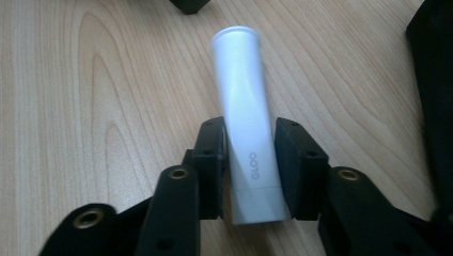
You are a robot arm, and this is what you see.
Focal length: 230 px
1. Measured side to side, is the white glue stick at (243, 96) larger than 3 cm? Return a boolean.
False
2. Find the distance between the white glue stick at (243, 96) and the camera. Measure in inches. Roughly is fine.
Approx. 4 in
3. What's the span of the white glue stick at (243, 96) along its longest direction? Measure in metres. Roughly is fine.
Approx. 0.08 m
